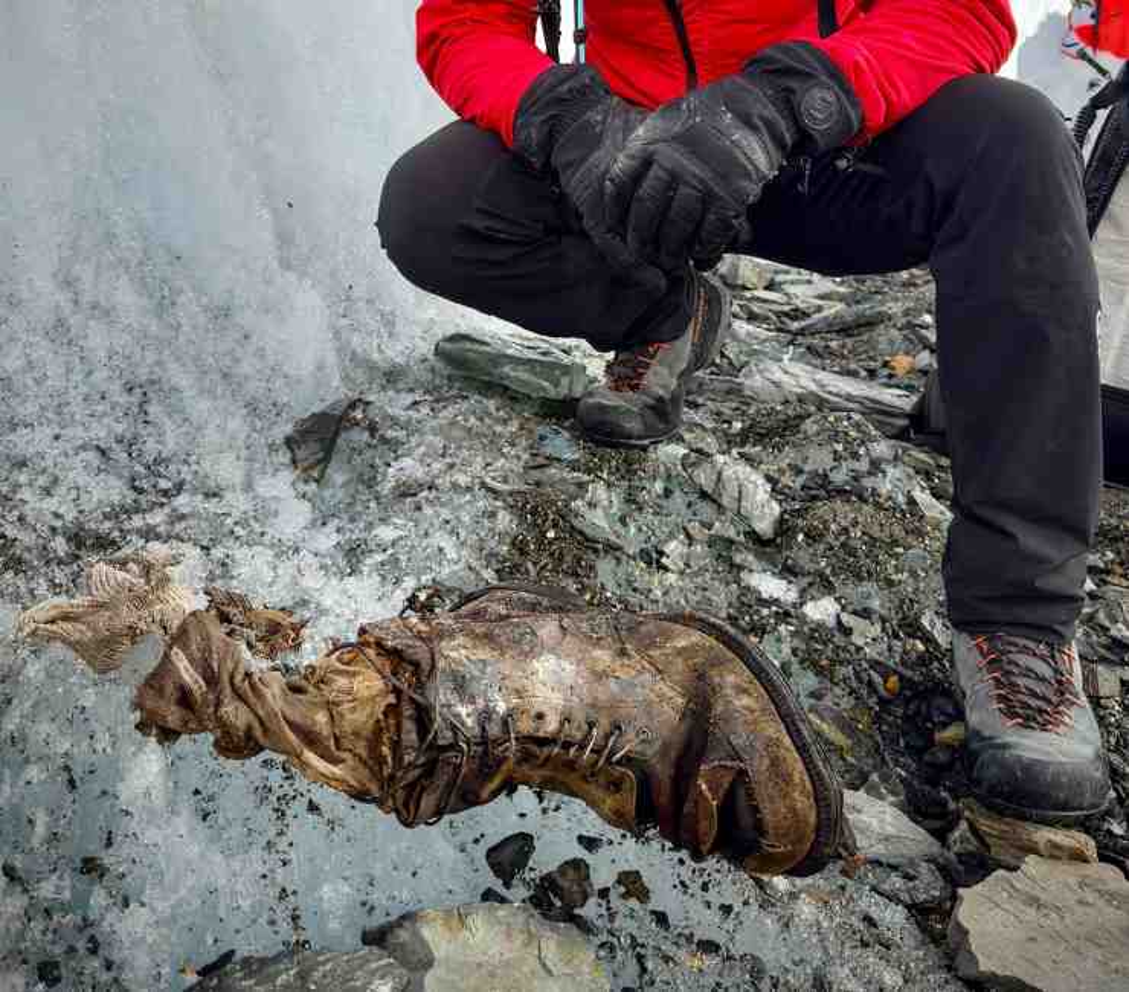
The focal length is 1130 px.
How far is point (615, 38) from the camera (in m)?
1.105
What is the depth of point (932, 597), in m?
1.040
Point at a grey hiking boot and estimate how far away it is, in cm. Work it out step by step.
Pixel: (1029, 728)
Opposite edges: (987, 635), (1071, 821)
Apparent span = sqrt((1071 - 987)^2 + (821 - 635)^2) = 204 px
True span ≈ 15.6 cm
Distance from the camera = focal length * true span / apparent span = 1130 * 15.6 / 204 = 86.4 cm
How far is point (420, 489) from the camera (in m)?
1.059
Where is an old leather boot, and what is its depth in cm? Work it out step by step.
Pixel: (533, 722)
Opposite edges: (154, 673), (826, 765)
Apparent span = sqrt((826 - 154)^2 + (765 - 673)^2) = 678 px
True span ≈ 45.4 cm
Distance from the camera = focal length * true span / apparent span = 1130 * 45.4 / 678 = 75.7 cm
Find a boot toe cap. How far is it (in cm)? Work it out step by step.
Pixel: (1041, 779)
Opposite edges: (972, 772), (1108, 785)
Apparent span = sqrt((1108 - 972)^2 + (785 - 772)^2) = 137 px
True span ≈ 10.1 cm
Distance from the camera = focal length * true span / apparent span = 1130 * 10.1 / 137 = 83.3 cm
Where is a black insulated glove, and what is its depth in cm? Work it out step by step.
Pixel: (723, 154)
Opposite edges: (623, 234), (833, 66)
Apparent span = sqrt((833 - 623)^2 + (234 - 66)^2) = 269 px
True span ≈ 21.0 cm
Distance from the camera = focal length * true span / apparent span = 1130 * 21.0 / 269 = 88.2 cm
